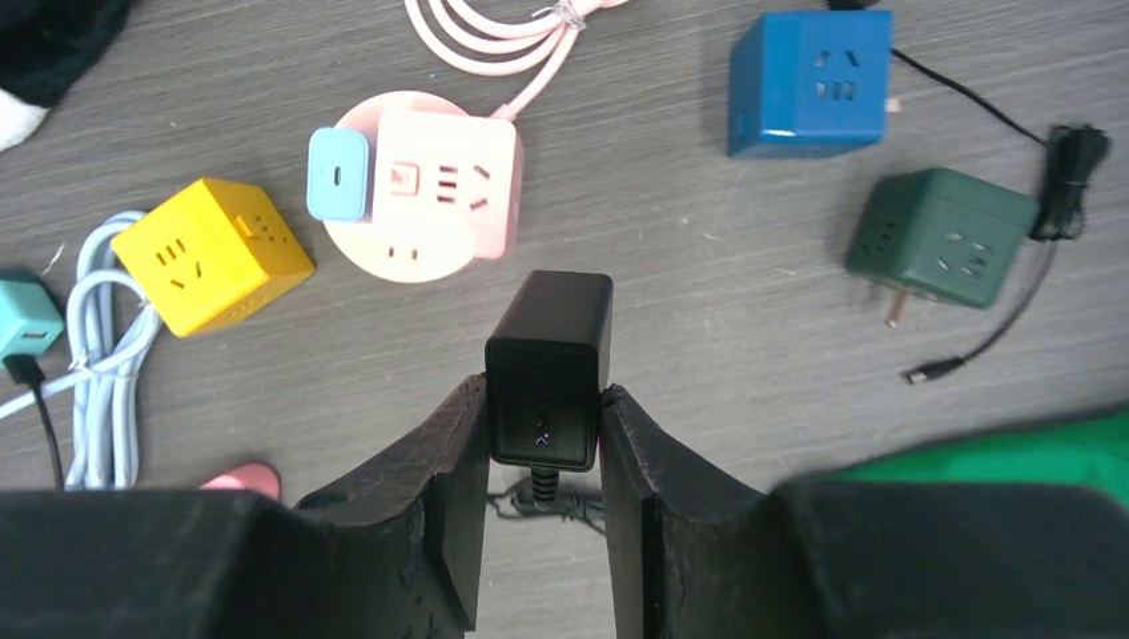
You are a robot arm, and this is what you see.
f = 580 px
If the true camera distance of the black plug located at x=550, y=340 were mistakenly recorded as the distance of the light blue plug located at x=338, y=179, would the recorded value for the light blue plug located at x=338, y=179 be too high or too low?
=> too low
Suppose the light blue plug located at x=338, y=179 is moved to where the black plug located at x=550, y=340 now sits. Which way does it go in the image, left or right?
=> right
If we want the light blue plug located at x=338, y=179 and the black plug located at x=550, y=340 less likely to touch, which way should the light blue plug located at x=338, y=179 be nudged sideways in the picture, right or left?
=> left
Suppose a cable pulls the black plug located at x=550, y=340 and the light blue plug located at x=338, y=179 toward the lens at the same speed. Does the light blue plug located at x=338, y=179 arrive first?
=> no
